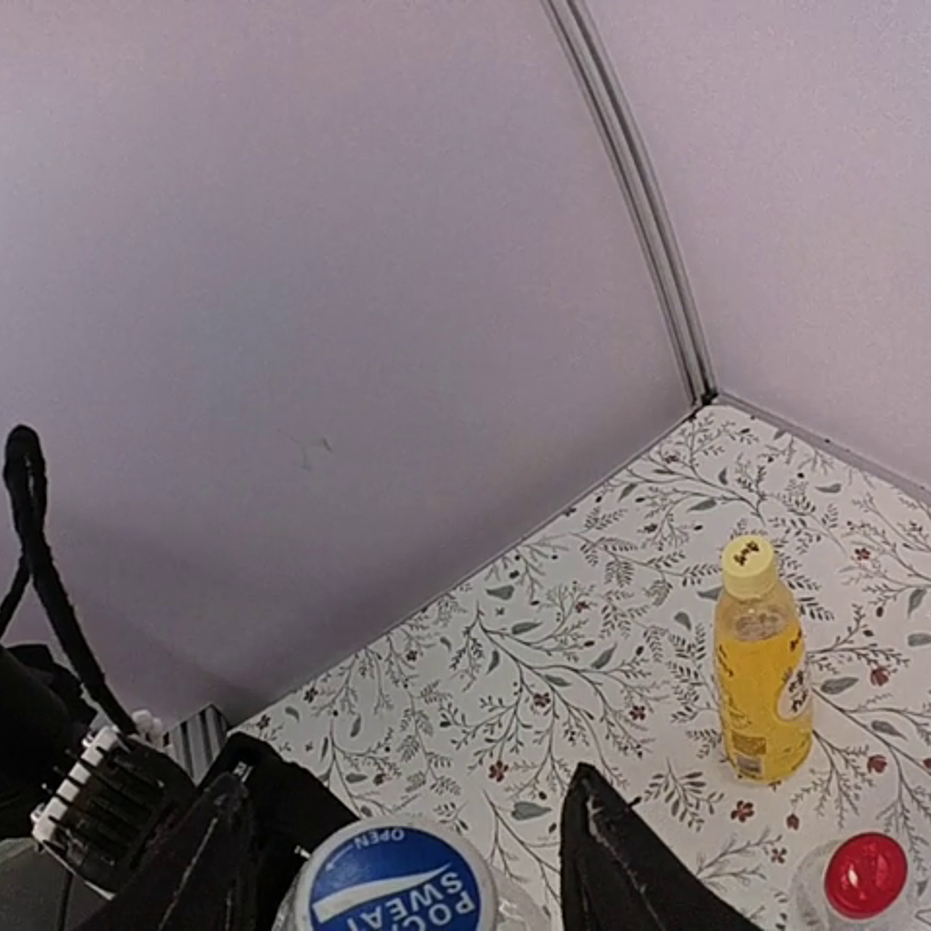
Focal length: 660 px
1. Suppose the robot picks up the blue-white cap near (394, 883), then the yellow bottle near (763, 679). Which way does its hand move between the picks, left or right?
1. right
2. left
1
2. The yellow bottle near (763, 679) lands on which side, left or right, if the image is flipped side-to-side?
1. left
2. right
1
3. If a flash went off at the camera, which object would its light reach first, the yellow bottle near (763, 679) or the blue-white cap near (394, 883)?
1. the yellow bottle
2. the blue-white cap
2
